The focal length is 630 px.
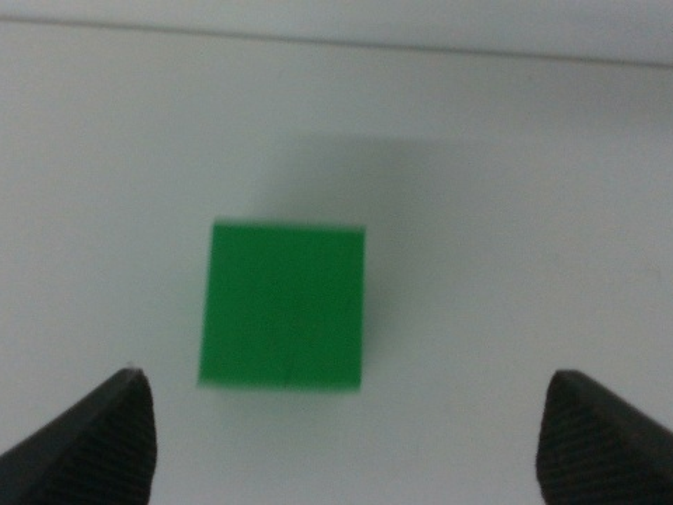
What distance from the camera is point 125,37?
25.9 cm

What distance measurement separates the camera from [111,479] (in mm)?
96

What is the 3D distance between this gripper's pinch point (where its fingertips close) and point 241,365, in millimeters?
84

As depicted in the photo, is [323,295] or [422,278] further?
[422,278]

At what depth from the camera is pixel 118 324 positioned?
236 millimetres

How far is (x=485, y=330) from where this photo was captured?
25.4cm

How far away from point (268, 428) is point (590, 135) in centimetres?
18.2

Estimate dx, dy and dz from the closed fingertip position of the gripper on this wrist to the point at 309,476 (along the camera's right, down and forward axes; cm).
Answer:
(-1.2, 5.1, 11.6)

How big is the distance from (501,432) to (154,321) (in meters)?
0.139

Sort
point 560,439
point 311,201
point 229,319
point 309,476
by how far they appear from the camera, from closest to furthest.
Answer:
point 560,439
point 229,319
point 309,476
point 311,201

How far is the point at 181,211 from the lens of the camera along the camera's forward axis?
24.7 centimetres

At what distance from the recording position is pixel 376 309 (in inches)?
9.87

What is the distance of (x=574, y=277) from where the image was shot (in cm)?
26.2

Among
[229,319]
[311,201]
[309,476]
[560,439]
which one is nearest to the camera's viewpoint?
[560,439]

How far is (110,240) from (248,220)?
0.054 m

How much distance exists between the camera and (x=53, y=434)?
8.8cm

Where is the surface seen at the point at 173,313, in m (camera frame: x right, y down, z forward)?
(-0.062, 0.023, 0.240)

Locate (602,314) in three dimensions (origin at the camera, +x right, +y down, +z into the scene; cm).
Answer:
(10.7, 2.5, 26.1)

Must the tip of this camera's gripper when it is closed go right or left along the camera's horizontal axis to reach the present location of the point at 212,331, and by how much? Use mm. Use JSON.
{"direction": "left", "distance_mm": 41}

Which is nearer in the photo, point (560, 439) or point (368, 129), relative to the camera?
point (560, 439)

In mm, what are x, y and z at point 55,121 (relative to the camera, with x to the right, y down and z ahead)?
(-111, -52, 248)

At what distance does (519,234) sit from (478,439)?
0.273 ft

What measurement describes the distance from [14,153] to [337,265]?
0.138 m

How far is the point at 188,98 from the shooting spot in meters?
0.257

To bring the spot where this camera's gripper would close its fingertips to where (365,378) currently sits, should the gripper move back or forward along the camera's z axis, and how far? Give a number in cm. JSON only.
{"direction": "forward", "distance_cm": 12.6}

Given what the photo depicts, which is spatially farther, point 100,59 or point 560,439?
point 100,59

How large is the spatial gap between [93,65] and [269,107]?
7.3 cm
